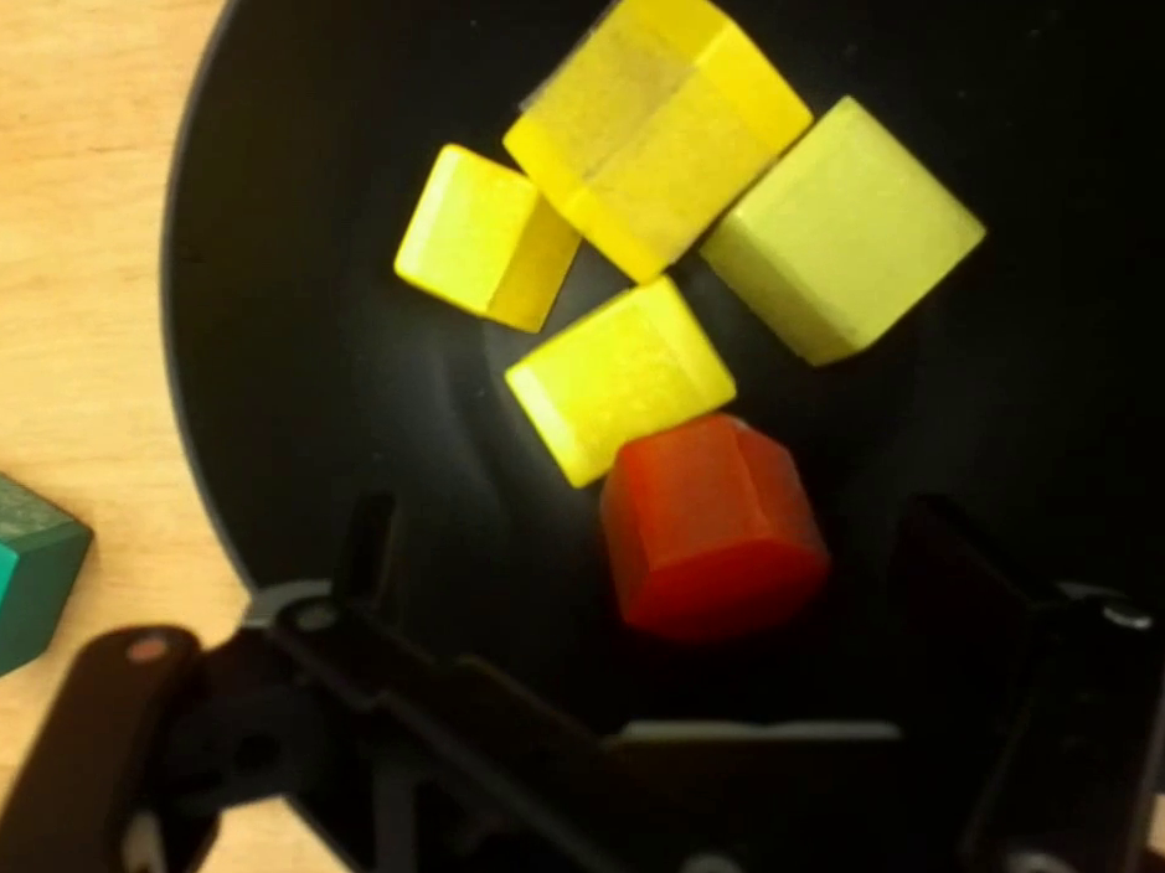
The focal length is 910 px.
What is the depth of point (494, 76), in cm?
17.2
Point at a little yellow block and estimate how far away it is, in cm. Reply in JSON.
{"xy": [472, 234], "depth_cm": 17.3}
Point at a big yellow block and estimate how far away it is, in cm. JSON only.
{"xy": [656, 138], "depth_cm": 15.7}
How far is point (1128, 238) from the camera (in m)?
0.154
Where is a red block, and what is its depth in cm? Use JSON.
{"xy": [714, 535], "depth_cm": 15.0}
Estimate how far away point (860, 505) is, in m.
0.181
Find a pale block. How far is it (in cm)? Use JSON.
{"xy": [851, 234], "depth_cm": 15.7}
